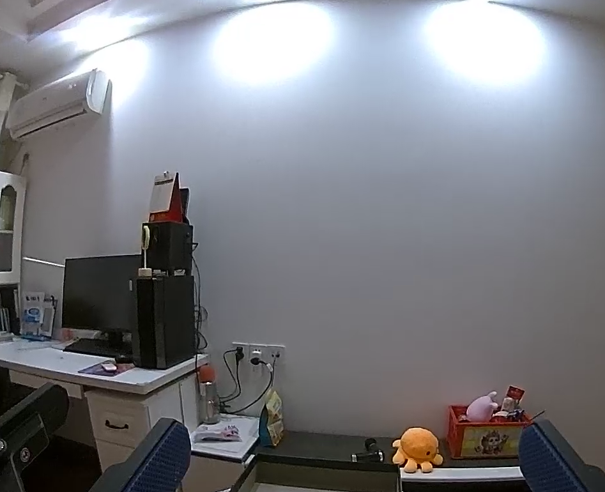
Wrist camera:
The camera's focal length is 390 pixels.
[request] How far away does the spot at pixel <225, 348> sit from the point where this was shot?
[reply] About 5.6 feet.
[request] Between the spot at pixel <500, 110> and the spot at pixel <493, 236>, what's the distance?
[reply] About 1.9 feet.
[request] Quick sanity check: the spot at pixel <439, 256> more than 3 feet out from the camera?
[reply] Yes.
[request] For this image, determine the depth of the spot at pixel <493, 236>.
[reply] About 5.0 feet.
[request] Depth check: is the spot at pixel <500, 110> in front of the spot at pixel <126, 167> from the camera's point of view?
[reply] Yes.
